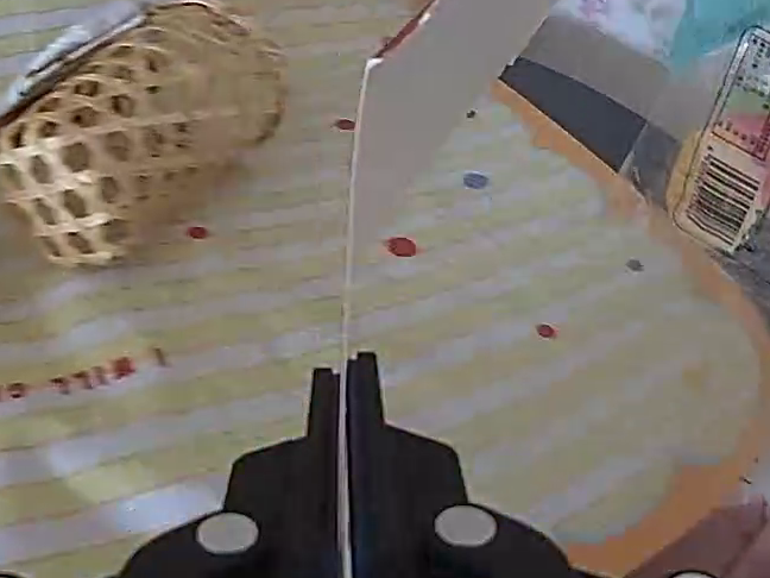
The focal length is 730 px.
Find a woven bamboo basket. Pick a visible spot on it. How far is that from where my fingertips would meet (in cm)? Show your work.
Where the fingertips would meet: at (337, 402), depth: about 13.1 cm
Woven bamboo basket: at (132, 136), depth: about 27.4 cm
Ahead = object depth - fingertip depth = 27.4 - 13.1 = 14.3 cm
Right of the fingertips: about -7.9 cm
Down from the fingertips: about -6.4 cm
Total distance = sqrt(ahead^2 + right^2 + down^2) = sqrt(14.3^2 + (-7.9)^2 + (-6.4)^2) = 17.5 cm
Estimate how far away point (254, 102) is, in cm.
34.4
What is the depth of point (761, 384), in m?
0.324
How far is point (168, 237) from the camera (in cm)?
32.9
